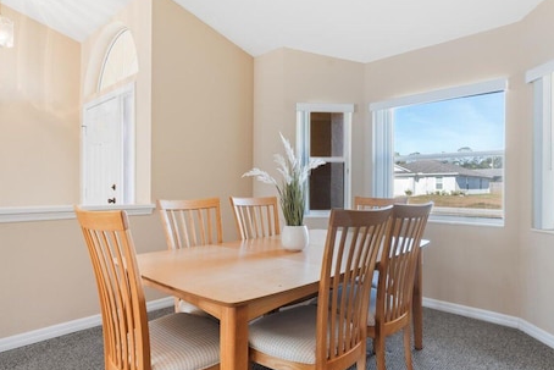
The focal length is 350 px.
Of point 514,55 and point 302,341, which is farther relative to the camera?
point 514,55

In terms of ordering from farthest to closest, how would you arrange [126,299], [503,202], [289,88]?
[289,88] > [503,202] > [126,299]

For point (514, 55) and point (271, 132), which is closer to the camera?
point (514, 55)

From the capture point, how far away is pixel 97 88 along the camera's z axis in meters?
4.46

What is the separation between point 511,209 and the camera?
2.79 metres

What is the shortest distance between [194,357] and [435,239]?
257 cm

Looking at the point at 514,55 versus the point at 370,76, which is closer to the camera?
the point at 514,55

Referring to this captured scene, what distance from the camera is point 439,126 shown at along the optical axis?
329cm

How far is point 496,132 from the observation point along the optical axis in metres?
2.97

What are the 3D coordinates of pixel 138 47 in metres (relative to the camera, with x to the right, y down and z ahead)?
(-1.30, -1.29, 3.31)

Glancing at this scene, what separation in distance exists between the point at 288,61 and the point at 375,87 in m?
0.94

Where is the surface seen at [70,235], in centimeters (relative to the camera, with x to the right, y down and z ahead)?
(-159, 38, 271)

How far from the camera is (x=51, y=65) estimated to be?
174 inches

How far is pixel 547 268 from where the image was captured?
2.48 m

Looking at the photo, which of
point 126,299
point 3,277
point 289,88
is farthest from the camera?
point 289,88

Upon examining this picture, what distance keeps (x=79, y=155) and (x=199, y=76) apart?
227 centimetres

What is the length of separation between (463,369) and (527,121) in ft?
6.25

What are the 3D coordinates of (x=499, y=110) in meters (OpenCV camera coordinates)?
(1.90, -0.63, 2.94)

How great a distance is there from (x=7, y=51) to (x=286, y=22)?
10.8ft

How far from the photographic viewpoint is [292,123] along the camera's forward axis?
143 inches

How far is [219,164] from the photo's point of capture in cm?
362

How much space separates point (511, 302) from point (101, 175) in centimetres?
427

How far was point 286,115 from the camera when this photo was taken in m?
3.63
